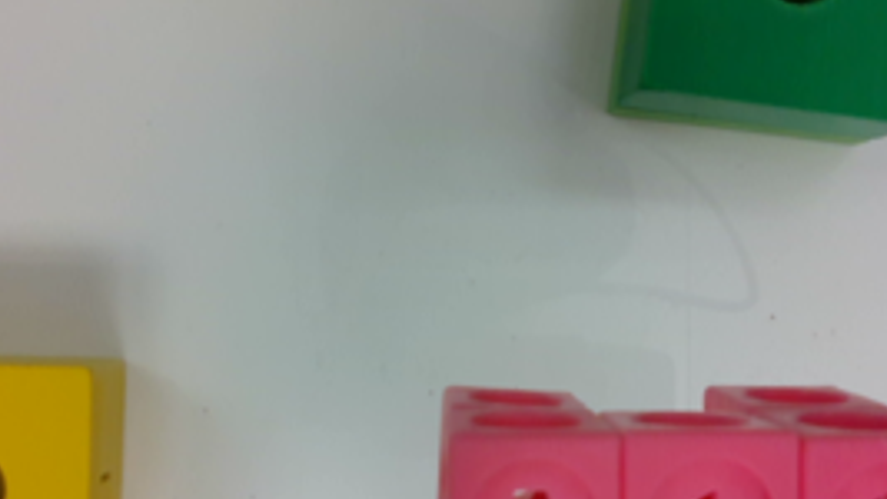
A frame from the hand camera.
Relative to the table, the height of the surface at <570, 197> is 0.0 cm.
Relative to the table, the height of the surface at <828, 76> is 2.8 cm.
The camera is 23.1 cm above the table.
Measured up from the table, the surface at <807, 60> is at 2.8 cm.
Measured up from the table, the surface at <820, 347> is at 0.0 cm.
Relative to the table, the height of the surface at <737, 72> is 2.8 cm.
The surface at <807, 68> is 2.8 cm above the table.
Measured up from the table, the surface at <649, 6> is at 2.7 cm.
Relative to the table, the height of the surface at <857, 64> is 2.8 cm.
